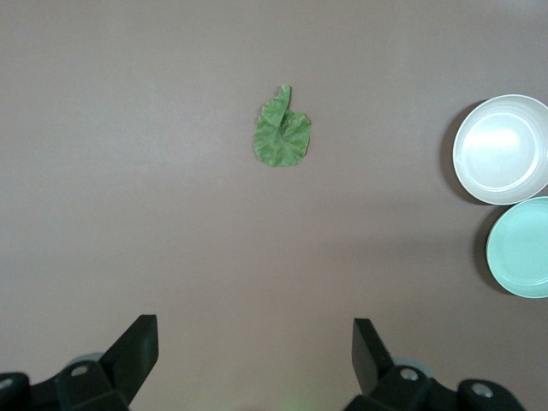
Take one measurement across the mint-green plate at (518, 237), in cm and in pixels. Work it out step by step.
True size ≈ 17.4 cm
Edges: (517, 205), (517, 294)
Size in the image = 294 - 205 = 89 px
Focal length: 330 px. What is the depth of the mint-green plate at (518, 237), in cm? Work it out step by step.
Depth = focal length * true size / size in the image = 330 * 17.4 / 89 = 64.5 cm
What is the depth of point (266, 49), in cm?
60.7
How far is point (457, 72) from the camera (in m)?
0.61
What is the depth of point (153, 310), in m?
0.68
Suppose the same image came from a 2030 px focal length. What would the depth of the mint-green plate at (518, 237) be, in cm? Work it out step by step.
Depth = focal length * true size / size in the image = 2030 * 17.4 / 89 = 396.9 cm
